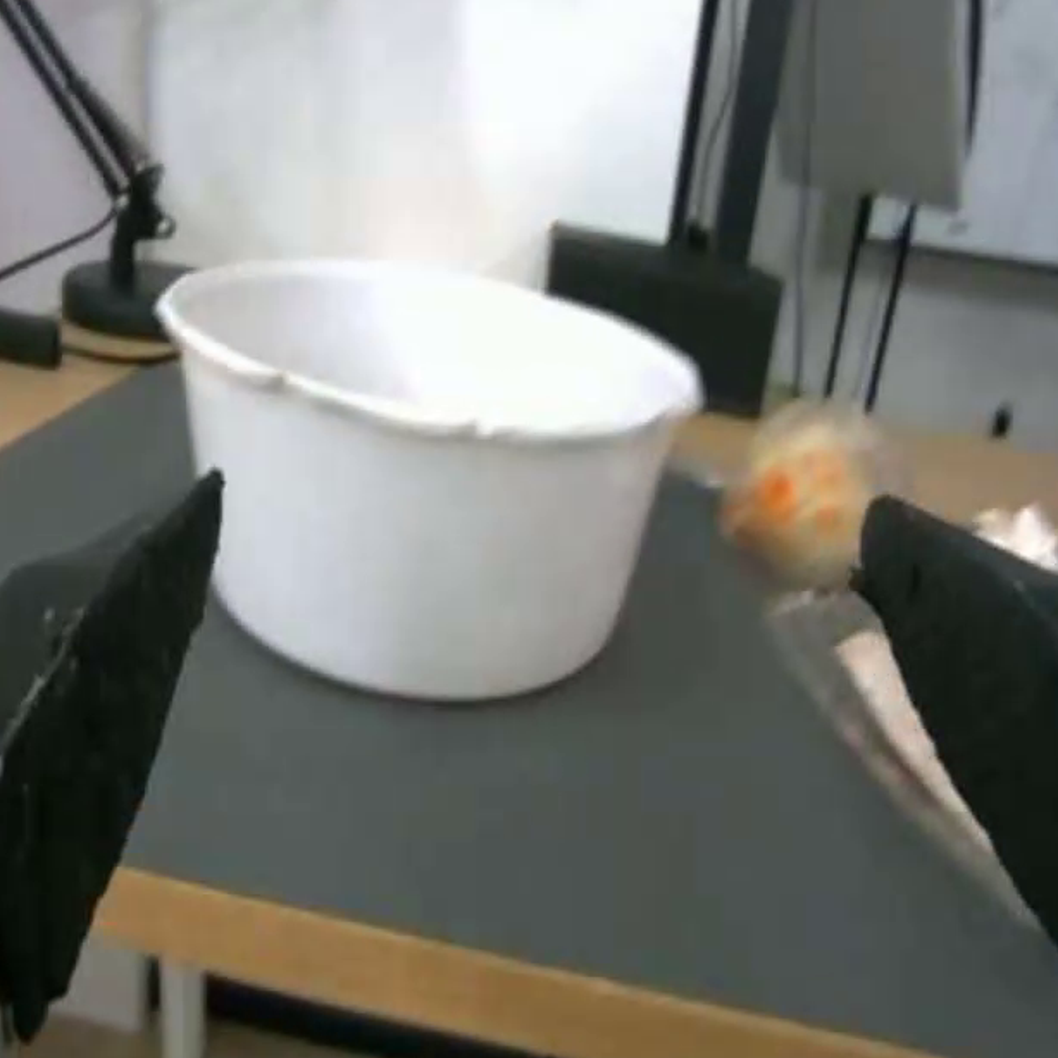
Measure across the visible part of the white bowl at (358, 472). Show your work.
Actual span ≈ 17.6 cm
Opposite edges: (194, 447), (645, 518)
Apparent span = √((645 - 194)² + (518 - 447)²) = 457 px
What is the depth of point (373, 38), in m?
0.809
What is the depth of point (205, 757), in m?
0.278
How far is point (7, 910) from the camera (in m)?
0.077
